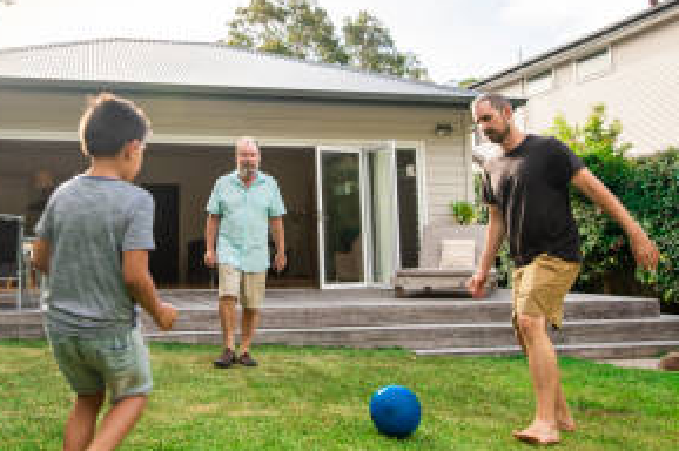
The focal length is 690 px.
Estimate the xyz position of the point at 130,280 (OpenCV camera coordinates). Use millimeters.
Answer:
(-637, 166, 2050)

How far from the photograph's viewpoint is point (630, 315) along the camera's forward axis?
8.14 m

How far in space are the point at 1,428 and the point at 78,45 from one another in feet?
31.9

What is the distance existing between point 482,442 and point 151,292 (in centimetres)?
194

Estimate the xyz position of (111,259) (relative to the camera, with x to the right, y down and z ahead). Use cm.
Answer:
(-70, 10, 206)

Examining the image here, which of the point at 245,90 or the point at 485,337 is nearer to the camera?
the point at 485,337

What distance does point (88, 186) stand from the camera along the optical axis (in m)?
2.07

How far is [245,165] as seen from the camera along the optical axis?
16.5ft

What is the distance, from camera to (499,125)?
346 cm

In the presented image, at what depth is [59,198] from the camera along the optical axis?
6.82ft

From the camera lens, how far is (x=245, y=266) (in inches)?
200

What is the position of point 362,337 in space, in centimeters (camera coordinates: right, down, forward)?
(18, 102, 674)

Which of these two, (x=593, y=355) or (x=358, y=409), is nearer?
(x=358, y=409)

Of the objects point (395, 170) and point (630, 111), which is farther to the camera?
point (630, 111)

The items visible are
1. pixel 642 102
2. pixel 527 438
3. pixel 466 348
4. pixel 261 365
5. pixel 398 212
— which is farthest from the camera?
pixel 642 102

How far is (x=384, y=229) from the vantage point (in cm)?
1083

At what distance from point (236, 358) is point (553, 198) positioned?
2.70 metres

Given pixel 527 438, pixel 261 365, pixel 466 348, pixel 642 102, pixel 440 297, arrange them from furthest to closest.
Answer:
pixel 642 102 → pixel 440 297 → pixel 466 348 → pixel 261 365 → pixel 527 438

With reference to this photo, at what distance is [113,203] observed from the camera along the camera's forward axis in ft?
6.77

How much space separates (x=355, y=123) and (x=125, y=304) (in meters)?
9.01

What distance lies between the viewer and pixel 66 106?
9.16m

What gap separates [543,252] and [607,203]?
14.4 inches

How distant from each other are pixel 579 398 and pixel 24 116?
771 centimetres
